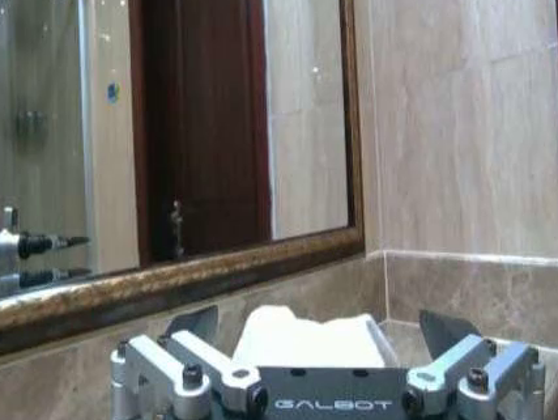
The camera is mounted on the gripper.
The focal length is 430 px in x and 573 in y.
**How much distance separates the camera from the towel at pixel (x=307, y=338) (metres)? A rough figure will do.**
0.55 metres.

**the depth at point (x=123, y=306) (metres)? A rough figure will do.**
0.54 metres.

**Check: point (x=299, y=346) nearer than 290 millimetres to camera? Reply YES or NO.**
NO.

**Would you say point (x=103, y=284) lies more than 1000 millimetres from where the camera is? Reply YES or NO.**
NO.

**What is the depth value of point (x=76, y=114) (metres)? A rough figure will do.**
2.16 metres.

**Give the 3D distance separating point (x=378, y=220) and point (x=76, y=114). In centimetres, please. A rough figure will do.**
175 centimetres.

